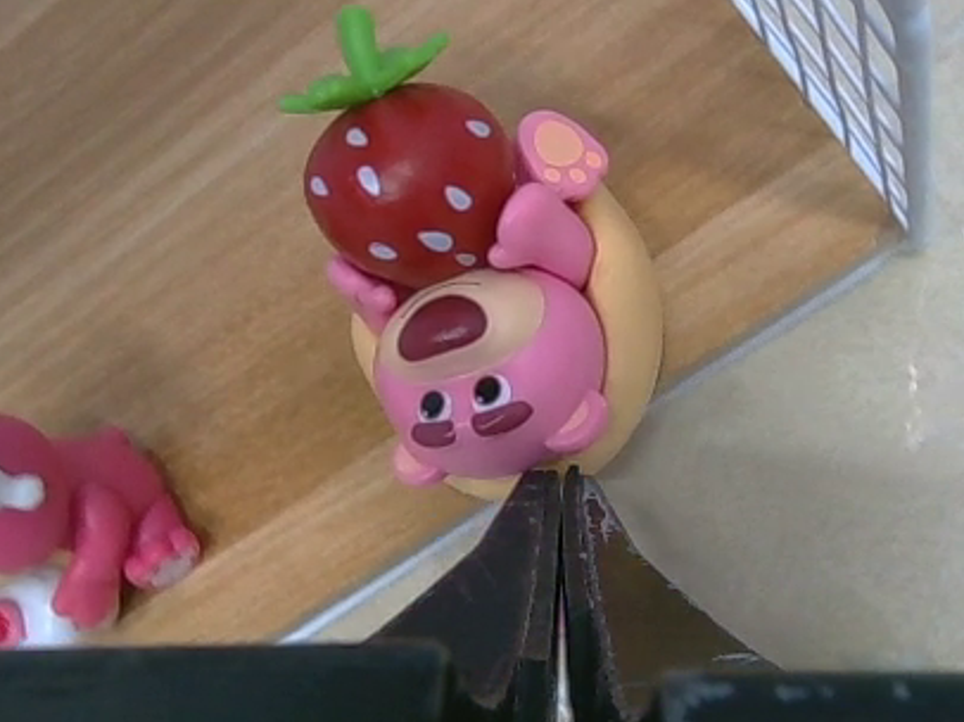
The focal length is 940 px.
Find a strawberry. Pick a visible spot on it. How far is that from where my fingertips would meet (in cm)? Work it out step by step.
Where the fingertips would meet: at (560, 493), depth: about 14.9 cm
Strawberry: at (411, 169), depth: about 12.9 cm
Forward = object depth - fingertip depth = 12.9 - 14.9 = -2.0 cm
Right of the fingertips: about -2.0 cm
Down from the fingertips: about -4.7 cm
Total distance = sqrt(forward^2 + right^2 + down^2) = sqrt((-2.0)^2 + (-2.0)^2 + (-4.7)^2) = 5.5 cm
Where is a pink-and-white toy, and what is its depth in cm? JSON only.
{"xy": [5, 518], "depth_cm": 15.2}
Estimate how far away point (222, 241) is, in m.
0.20
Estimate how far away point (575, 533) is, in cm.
11.4
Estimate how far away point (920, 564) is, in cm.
15.6
